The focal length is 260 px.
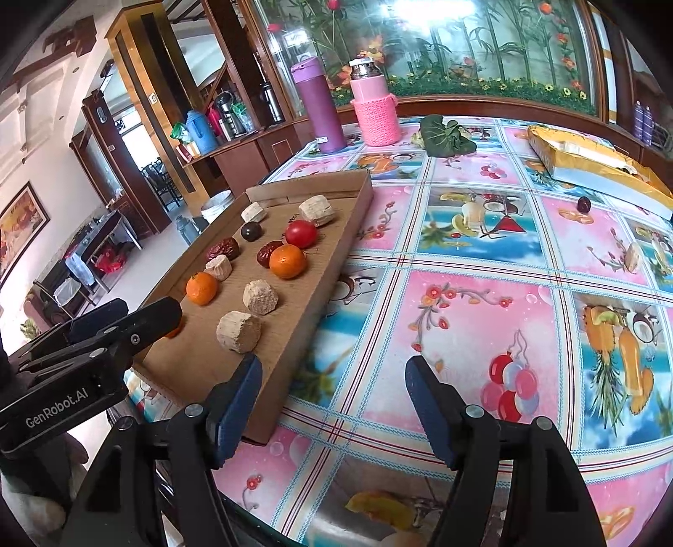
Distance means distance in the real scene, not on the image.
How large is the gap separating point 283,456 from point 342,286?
142 mm

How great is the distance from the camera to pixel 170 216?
10.867 feet

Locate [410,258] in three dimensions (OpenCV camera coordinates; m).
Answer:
(0.069, -0.028, 0.220)

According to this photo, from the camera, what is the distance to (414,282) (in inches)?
7.88

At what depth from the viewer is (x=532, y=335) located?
0.136 m

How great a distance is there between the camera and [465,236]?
21.9 centimetres

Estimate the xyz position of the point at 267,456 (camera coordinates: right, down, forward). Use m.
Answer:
(-0.042, 0.106, 0.136)

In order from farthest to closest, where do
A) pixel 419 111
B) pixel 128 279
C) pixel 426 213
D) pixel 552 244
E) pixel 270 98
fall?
pixel 128 279, pixel 270 98, pixel 419 111, pixel 426 213, pixel 552 244

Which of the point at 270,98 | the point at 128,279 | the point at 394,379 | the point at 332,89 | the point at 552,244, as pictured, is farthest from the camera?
the point at 128,279

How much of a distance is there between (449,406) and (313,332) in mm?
125

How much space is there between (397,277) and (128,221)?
418.4 centimetres

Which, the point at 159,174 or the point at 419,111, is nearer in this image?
the point at 419,111

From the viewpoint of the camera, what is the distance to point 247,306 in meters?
0.204

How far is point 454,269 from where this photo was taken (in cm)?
19.7

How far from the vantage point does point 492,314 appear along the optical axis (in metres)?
0.159

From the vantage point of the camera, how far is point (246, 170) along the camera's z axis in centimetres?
149.6

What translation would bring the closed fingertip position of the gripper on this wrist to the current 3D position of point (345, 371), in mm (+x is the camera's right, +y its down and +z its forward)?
(8, 18, 36)

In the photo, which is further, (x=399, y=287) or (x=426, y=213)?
(x=426, y=213)

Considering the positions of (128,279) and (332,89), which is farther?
(128,279)

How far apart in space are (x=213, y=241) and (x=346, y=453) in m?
0.309

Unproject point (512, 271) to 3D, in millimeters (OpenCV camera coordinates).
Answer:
(149, -16, 177)

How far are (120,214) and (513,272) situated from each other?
4.148 m

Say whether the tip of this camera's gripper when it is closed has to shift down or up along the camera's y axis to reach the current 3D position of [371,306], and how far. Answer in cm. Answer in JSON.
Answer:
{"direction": "up", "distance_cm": 2.4}

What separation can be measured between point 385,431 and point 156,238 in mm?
3831

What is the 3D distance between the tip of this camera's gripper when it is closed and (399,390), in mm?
50

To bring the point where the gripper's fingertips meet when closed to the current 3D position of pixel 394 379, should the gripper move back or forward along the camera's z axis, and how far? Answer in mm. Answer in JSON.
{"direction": "forward", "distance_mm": 23}

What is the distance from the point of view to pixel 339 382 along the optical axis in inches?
6.36
